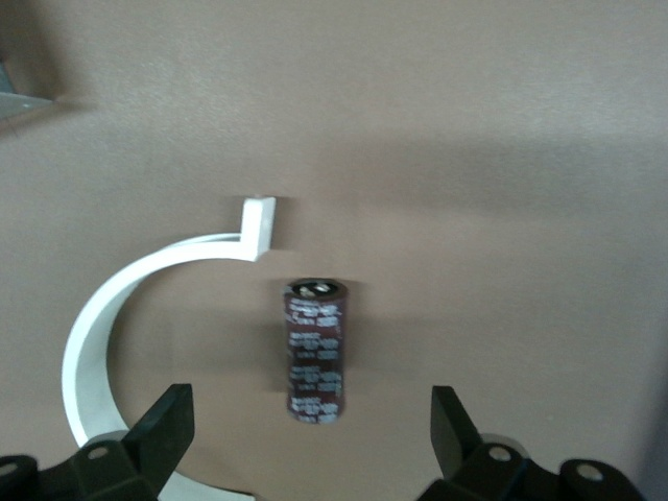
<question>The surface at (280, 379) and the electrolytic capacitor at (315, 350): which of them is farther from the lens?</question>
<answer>The surface at (280, 379)</answer>
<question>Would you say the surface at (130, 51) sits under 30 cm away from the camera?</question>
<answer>Yes</answer>
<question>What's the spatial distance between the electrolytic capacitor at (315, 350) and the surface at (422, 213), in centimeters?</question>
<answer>8 cm</answer>
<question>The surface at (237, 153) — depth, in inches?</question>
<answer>7 in</answer>
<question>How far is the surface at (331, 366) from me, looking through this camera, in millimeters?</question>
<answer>180 mm</answer>
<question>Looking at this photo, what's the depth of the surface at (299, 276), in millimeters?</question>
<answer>196 mm</answer>
